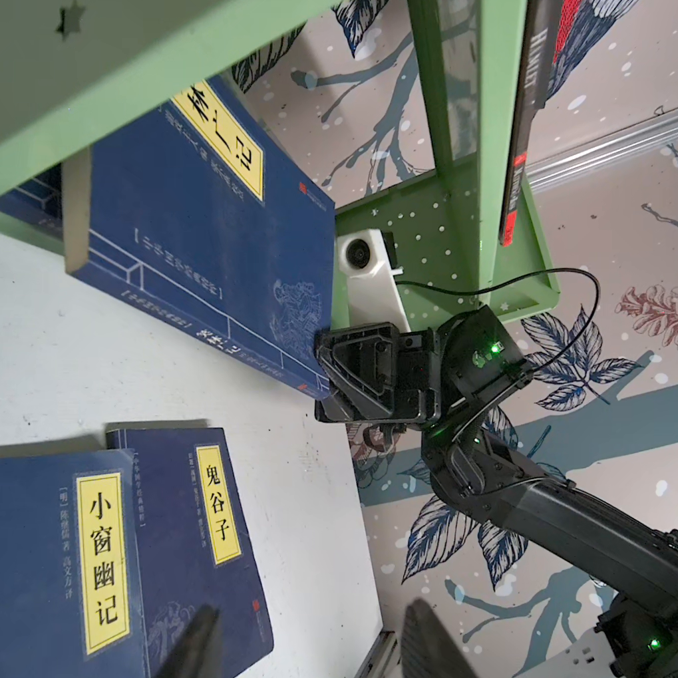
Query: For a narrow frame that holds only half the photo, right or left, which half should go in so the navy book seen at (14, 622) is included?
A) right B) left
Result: B
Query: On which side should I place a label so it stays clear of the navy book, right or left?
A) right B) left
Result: A
